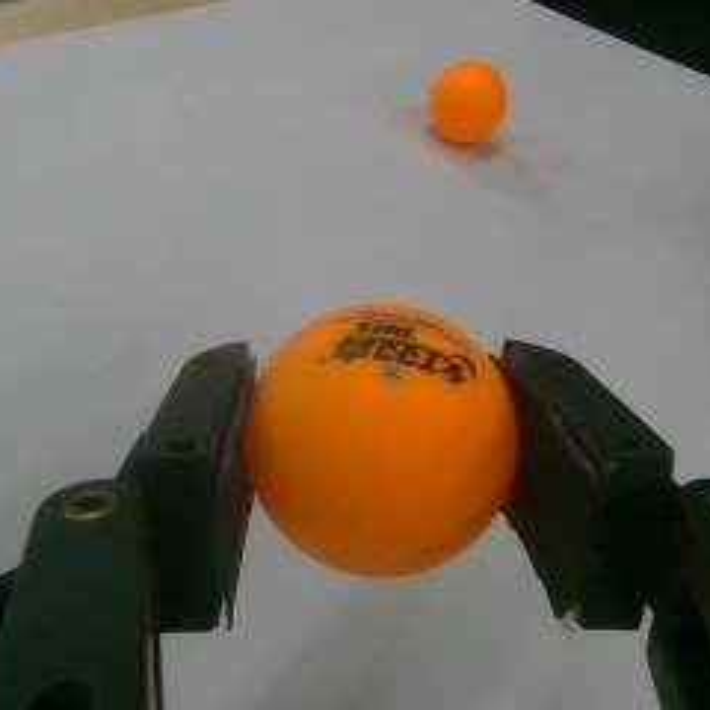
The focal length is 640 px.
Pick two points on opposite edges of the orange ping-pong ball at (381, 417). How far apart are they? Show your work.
Actual size ≈ 3.5 cm
Opposite edges: (381, 306), (381, 575)
Apparent size = 575 - 306 = 269 px
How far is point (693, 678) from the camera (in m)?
0.061
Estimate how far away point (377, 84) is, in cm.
37.7
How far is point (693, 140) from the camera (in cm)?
38.7
